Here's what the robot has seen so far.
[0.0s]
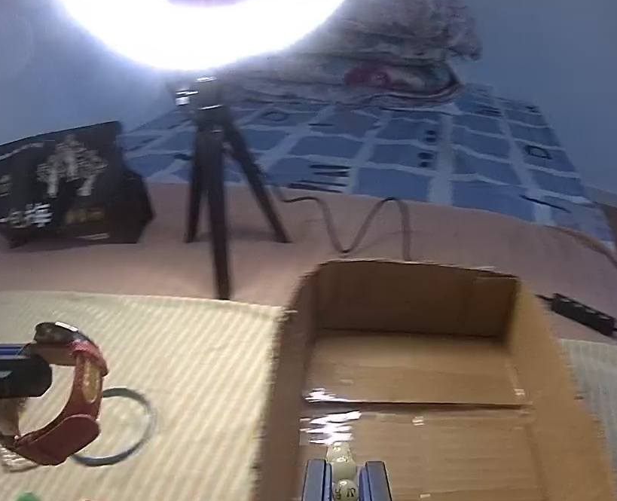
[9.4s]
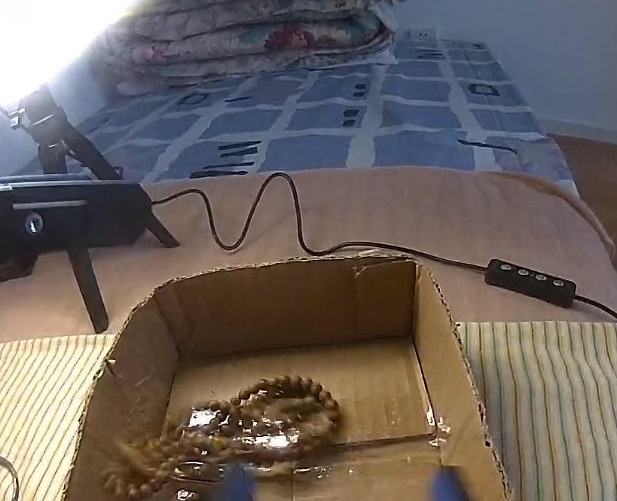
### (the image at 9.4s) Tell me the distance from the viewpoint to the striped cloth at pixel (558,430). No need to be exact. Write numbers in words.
two hundred sixteen millimetres

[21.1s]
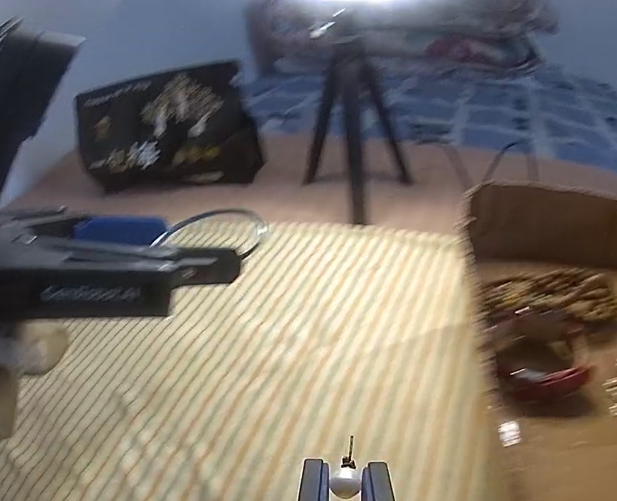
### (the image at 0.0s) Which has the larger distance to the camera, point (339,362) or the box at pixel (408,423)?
point (339,362)

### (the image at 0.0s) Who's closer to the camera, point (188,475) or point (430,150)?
point (188,475)

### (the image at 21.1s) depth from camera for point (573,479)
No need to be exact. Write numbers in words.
one hundred seventy-nine millimetres

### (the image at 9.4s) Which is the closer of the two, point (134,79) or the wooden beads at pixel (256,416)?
the wooden beads at pixel (256,416)

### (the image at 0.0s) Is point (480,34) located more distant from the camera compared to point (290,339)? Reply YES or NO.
YES

